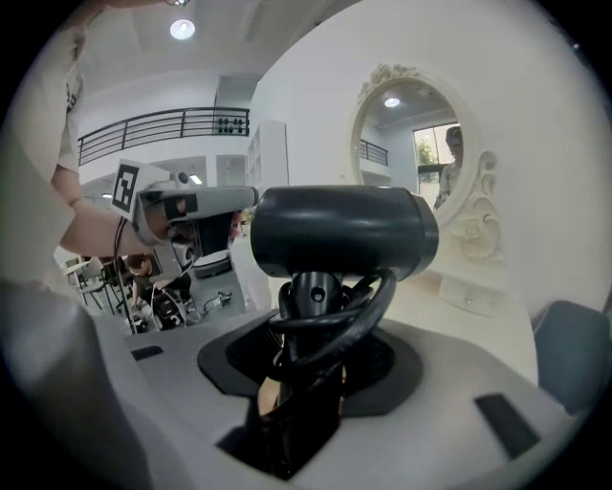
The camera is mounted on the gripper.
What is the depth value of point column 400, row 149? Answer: approximately 0.453 m
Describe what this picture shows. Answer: A fisheye view shows a black cylindrical object with a cord wrapped around its handle in front of a gripper, with an ornate white mirror, a person's arm and a bright room with a railed upper level behind it.
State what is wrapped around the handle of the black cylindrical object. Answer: A black cord is wrapped around the handle.
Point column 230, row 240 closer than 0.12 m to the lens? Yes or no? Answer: no
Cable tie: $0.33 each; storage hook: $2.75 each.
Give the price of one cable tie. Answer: $0.33
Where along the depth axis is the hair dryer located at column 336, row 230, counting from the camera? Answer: approximately 0.079 m
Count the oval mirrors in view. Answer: One mirror
